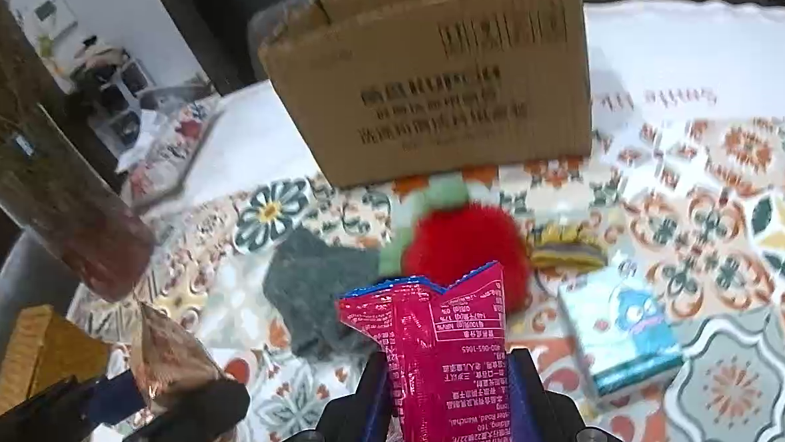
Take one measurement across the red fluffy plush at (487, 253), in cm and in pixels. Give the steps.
Physical span ≈ 7.3 cm
Edge pixels: (415, 227), (531, 270)
Span in pixels = √((531 − 415)² + (270 − 227)²) = 124 px
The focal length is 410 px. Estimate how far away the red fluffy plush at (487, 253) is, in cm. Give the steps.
Distance from the camera = focal length × physical span ÷ span in pixels = 410 × 7.3 ÷ 124 = 24.1 cm
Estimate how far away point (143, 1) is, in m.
1.09
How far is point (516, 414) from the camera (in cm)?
9.8
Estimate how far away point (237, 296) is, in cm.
33.7
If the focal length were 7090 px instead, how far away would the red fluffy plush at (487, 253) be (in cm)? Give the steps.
Distance from the camera = focal length × physical span ÷ span in pixels = 7090 × 7.3 ÷ 124 = 417.4 cm
